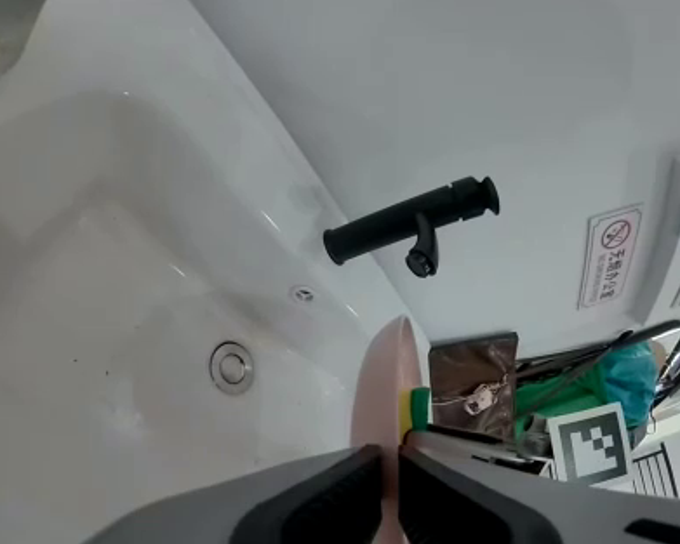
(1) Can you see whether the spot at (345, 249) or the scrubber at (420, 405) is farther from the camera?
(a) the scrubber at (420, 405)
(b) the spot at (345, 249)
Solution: b
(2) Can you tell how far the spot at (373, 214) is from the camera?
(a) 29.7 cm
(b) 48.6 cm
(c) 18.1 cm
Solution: a
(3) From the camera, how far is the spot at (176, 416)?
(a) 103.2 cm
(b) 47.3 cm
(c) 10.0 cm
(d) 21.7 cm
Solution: d
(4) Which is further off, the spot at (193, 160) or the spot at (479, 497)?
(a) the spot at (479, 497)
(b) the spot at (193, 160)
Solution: b
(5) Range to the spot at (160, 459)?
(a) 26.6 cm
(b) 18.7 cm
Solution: b
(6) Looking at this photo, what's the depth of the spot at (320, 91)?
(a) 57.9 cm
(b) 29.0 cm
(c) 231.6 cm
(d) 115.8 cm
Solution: b
